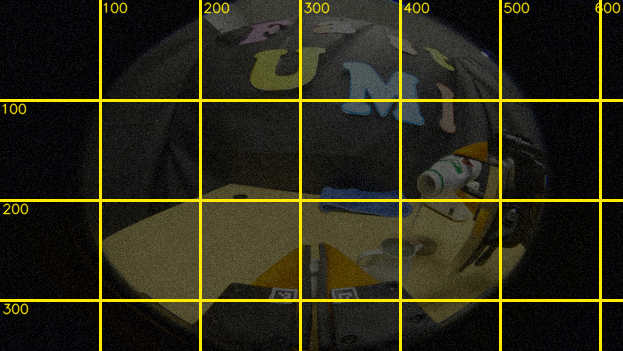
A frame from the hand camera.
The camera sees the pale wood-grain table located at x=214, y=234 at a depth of 29 cm.
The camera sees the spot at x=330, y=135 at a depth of 61 cm.
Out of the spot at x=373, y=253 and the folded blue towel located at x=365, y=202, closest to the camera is the spot at x=373, y=253.
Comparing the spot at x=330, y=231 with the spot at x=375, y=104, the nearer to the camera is the spot at x=330, y=231.
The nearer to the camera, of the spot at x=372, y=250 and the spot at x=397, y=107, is the spot at x=372, y=250.
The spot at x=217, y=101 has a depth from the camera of 56 cm.
